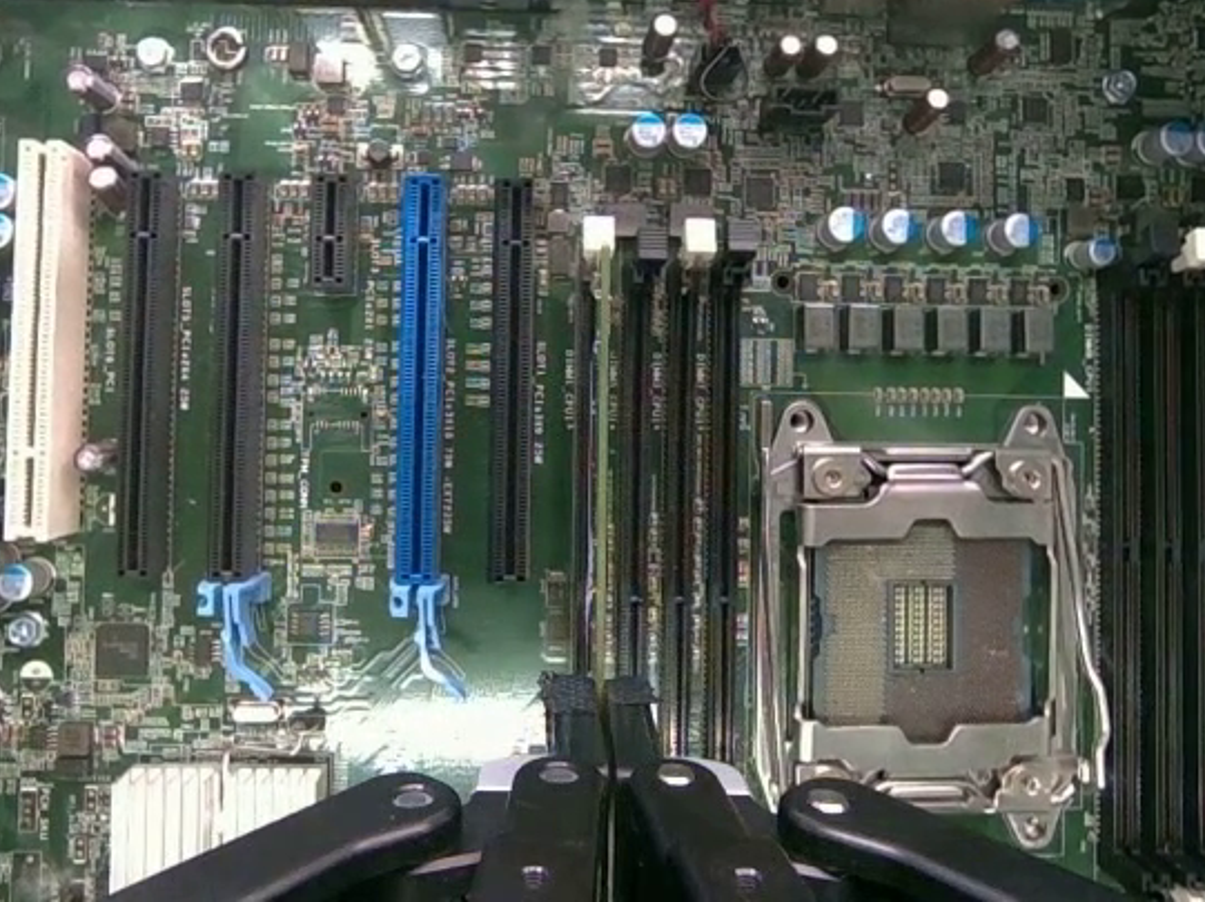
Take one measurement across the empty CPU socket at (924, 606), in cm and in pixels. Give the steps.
True size ≈ 7.6 cm
Endpoints: (763, 601), (1084, 611)
Size in the image = √((1084 - 763)² + (611 - 601)²) = 321 px
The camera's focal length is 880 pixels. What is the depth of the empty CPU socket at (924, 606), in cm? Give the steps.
Depth = focal length · true size / size in the image = 880 · 7.6 / 321 = 20.8 cm
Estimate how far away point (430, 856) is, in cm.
8.8
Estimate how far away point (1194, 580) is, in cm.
20.4
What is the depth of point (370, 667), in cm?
19.9
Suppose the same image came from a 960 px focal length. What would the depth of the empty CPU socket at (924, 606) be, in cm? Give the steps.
Depth = focal length · true size / size in the image = 960 · 7.6 / 321 = 22.7 cm
